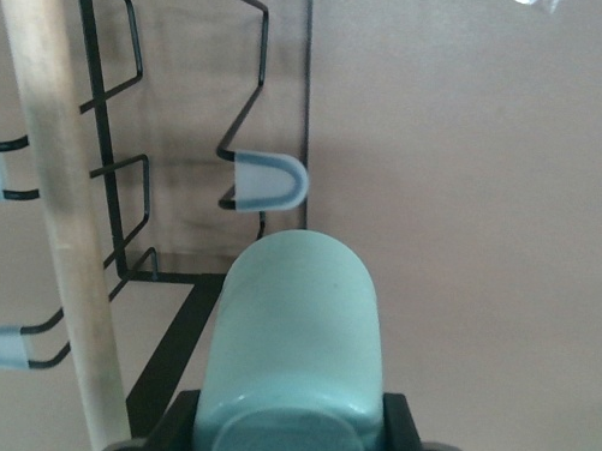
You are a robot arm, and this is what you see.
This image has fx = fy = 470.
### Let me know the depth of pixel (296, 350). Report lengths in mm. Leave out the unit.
135

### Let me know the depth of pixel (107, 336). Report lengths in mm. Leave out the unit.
165

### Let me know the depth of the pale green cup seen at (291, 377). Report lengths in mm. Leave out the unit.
127

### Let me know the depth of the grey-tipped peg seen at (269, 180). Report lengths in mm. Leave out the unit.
161

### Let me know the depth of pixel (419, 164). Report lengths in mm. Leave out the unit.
300

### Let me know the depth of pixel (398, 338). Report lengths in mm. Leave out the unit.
345

